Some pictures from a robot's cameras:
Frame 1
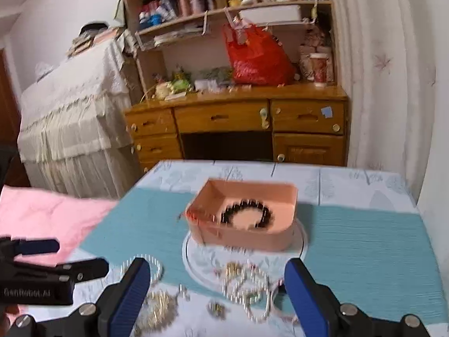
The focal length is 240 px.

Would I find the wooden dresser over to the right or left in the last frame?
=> Right
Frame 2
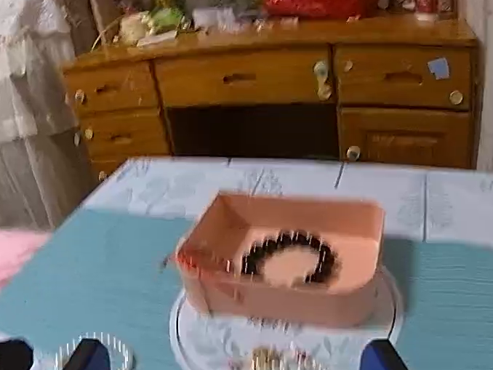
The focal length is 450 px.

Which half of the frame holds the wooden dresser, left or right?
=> Right
